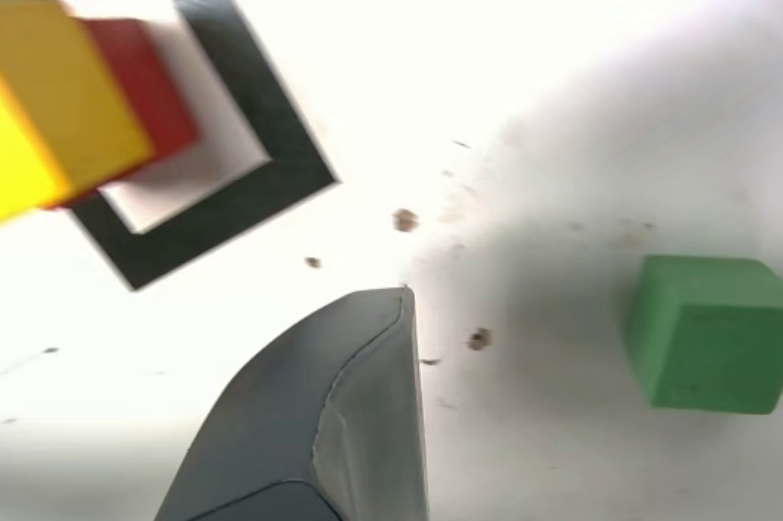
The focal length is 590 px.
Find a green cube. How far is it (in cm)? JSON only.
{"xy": [716, 330], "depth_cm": 17.8}
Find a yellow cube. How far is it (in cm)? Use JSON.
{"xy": [23, 107], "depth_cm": 12.3}
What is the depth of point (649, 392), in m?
0.20
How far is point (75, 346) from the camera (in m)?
0.25
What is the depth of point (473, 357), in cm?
23.6
